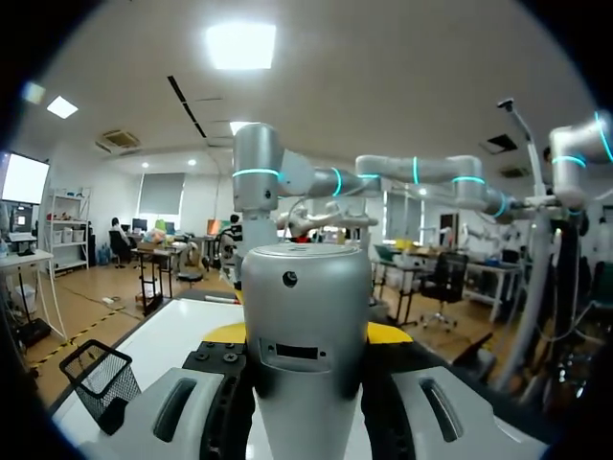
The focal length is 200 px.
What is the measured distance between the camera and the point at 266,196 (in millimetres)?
396

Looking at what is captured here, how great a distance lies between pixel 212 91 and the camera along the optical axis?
1765mm

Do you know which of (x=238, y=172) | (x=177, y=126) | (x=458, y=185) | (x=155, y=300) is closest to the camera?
(x=238, y=172)

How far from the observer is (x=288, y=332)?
0.064m

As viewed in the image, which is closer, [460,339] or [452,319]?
[460,339]

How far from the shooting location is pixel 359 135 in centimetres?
298.5

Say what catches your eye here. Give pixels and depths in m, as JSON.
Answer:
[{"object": "probe", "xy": [305, 317], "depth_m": 0.064}]

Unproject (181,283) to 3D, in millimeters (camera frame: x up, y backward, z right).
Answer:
(-768, -2833, -2167)

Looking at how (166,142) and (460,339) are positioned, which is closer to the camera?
(460,339)

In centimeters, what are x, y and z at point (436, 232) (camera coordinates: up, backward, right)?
(12.1, -440.9, 313.2)

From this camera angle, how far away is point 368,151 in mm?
3553

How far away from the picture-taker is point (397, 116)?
2221 mm

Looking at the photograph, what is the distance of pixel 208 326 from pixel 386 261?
2261mm

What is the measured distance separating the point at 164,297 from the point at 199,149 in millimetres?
2950

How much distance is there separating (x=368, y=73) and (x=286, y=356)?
90.80 inches

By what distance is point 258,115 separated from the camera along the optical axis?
8.144 ft

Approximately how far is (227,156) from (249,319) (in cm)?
446.8

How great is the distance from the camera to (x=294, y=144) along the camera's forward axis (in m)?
3.521
